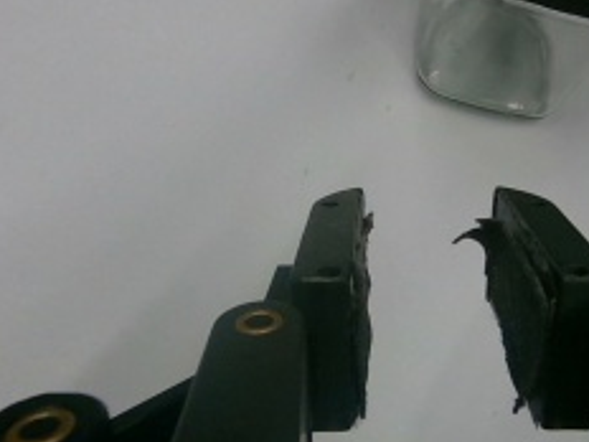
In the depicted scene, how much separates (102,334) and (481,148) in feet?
0.57

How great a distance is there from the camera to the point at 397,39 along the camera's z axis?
0.27 metres

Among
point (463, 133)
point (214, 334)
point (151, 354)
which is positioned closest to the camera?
point (214, 334)

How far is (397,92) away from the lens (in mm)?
256

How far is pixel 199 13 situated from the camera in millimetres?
261

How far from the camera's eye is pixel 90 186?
0.723 ft

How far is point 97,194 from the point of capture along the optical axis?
0.720 feet

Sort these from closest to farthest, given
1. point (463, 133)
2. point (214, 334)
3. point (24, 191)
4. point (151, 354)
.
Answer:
point (214, 334)
point (151, 354)
point (24, 191)
point (463, 133)

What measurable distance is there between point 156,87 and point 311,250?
0.17 meters

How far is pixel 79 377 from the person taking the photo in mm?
191

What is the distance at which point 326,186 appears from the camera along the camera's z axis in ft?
0.76

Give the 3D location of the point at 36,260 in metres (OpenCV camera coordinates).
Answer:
(-0.087, 0.014, 0.207)

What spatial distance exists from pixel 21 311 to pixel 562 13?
0.703ft

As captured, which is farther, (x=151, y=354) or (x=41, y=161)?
(x=41, y=161)

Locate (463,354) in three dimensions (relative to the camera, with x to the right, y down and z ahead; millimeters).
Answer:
(66, 52, 206)

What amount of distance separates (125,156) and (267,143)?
0.180 ft

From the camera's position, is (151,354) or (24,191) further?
(24,191)

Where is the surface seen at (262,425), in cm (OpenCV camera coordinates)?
(-0.3, 2.2, 5.9)

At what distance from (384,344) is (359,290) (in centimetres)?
12.5

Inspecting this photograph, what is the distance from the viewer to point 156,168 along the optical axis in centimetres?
22.7

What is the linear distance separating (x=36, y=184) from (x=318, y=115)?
0.366 feet

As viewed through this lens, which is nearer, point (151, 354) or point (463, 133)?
point (151, 354)

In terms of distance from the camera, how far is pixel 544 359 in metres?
0.08
